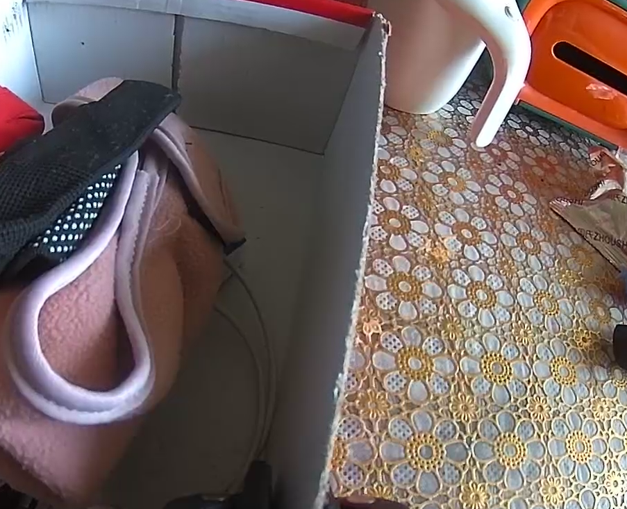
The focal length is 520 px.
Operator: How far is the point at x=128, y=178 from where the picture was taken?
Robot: Maybe 17.3 cm.
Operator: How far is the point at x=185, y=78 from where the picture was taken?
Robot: Maybe 28.9 cm.
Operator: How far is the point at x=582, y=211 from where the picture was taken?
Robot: Maybe 34.7 cm.
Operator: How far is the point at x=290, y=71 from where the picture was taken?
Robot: Maybe 27.9 cm.
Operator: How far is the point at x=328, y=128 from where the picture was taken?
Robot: Maybe 30.6 cm.
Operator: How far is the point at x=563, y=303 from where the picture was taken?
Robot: Maybe 30.4 cm.
